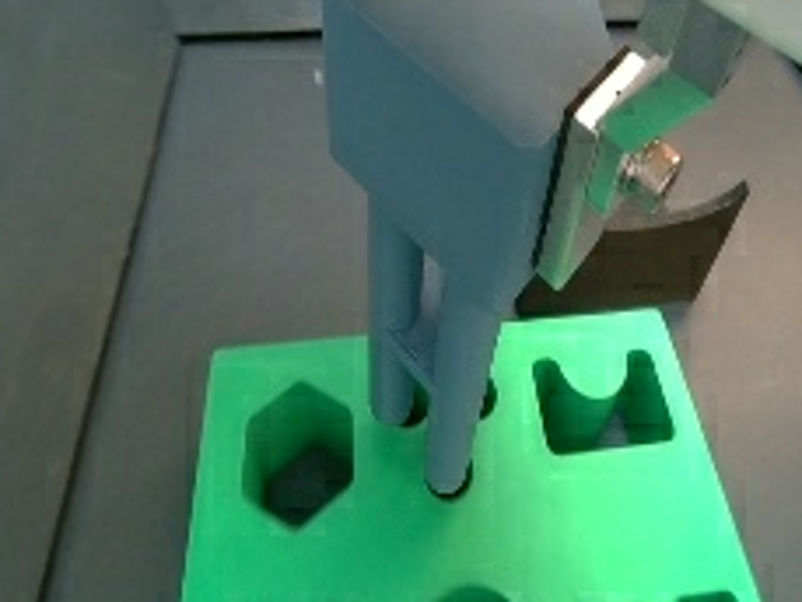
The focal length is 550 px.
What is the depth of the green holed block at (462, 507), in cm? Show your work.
True size ≈ 22.9 cm
Opposite edges: (194, 507), (726, 507)
Size in pixels = 726 − 194 = 532 px
Depth = focal length × true size / size in pixels = 550 × 22.9 / 532 = 23.7 cm
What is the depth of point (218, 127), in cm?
42.0
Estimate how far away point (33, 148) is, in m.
0.305
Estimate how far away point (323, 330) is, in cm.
33.3
